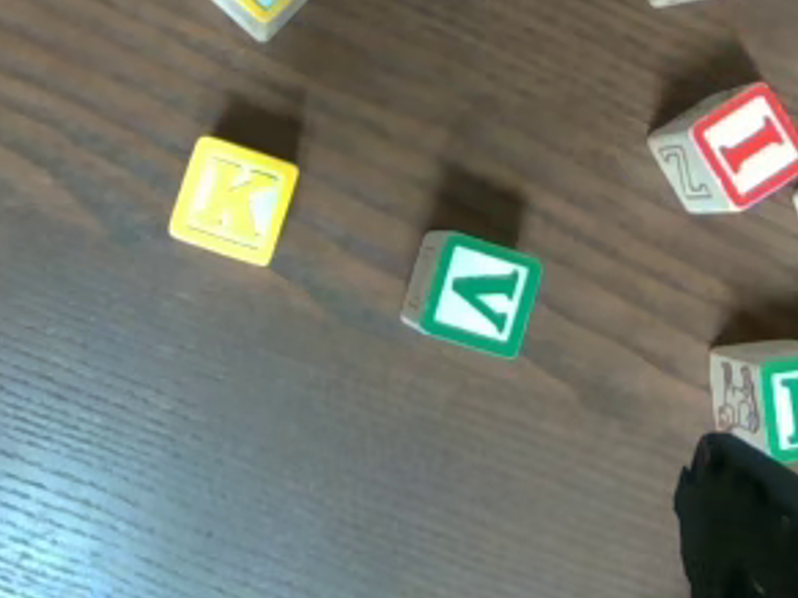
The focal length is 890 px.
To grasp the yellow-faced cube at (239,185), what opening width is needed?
3.0 cm
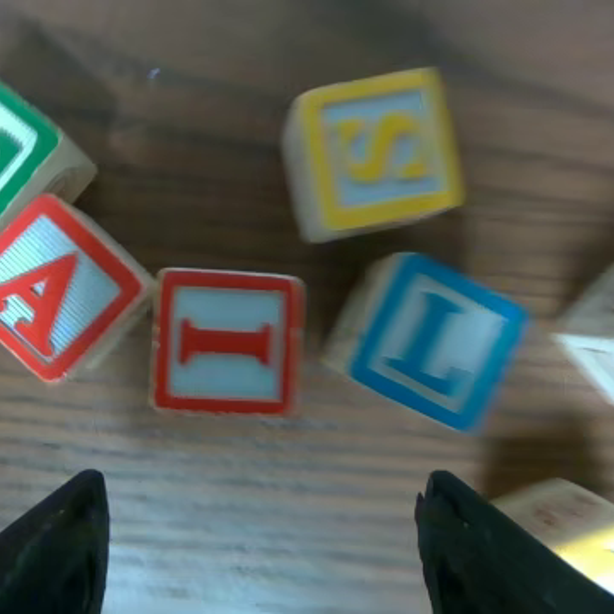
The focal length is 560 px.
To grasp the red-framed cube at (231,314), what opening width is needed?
3.0 cm
